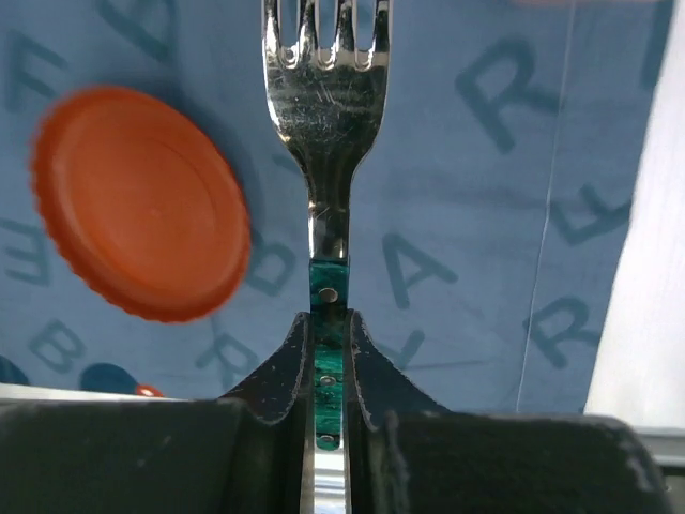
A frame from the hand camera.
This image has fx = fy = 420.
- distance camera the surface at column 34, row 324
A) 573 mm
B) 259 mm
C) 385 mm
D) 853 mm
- C) 385 mm
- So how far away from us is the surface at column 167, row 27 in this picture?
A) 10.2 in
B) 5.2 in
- A) 10.2 in
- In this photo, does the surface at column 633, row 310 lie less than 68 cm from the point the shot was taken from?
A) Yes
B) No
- A) Yes
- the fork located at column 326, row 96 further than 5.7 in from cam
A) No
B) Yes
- A) No
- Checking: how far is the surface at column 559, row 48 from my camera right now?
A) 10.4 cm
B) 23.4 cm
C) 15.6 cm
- B) 23.4 cm
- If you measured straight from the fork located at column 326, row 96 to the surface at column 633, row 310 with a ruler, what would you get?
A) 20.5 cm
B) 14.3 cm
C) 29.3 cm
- C) 29.3 cm
